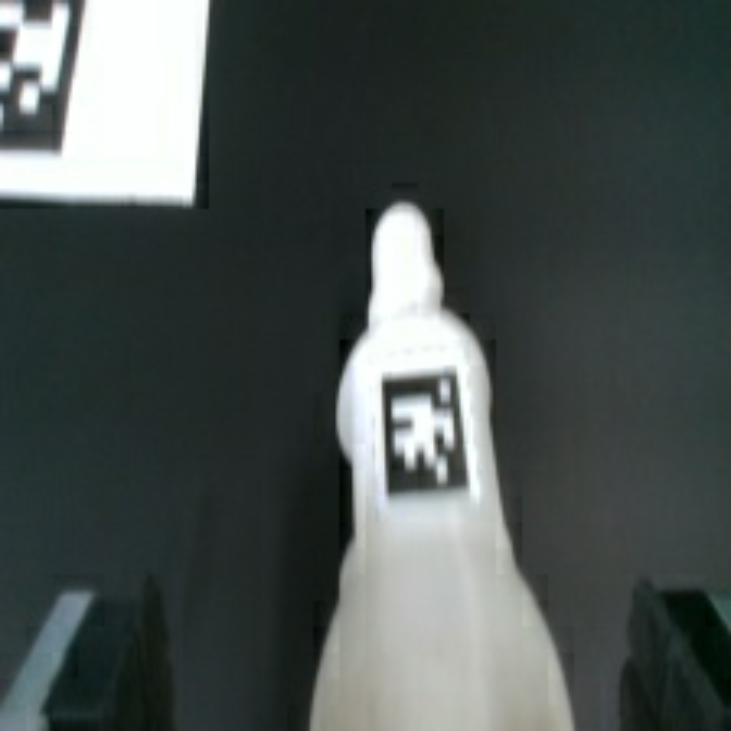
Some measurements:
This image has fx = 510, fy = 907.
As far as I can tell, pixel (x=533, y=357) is 183 millimetres from the camera.
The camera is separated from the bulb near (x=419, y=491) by 122 millimetres.
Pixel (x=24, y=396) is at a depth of 169 millimetres.
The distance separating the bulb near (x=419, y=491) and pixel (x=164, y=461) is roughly 89 millimetres.
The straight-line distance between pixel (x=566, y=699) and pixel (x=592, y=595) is 59 millimetres.
